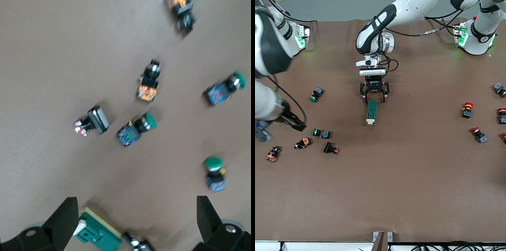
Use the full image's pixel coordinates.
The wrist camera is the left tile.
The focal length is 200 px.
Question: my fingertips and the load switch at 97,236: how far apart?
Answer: 36.1 centimeters

